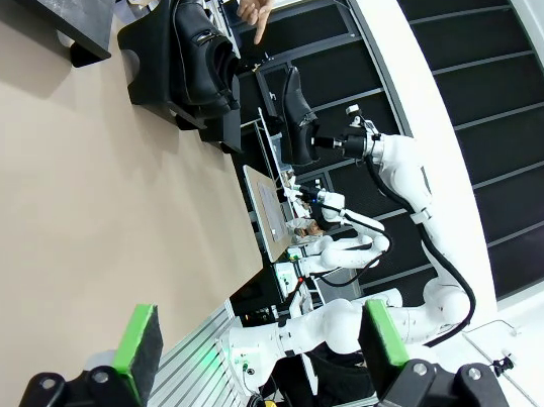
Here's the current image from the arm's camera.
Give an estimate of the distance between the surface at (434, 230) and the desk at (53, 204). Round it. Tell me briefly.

Around 0.9 m, point to point.

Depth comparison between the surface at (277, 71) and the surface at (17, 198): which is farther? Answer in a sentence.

The farther one is the surface at (277, 71).

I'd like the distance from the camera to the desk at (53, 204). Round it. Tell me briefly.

Estimated at 0.3 m.

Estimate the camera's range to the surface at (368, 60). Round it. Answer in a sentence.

Its depth is about 4.8 m.

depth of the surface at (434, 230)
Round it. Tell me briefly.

0.9 m.

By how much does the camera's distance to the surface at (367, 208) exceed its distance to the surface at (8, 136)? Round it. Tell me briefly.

4.3 m, approximately.

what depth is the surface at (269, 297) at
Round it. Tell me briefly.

About 2.0 m from the camera.

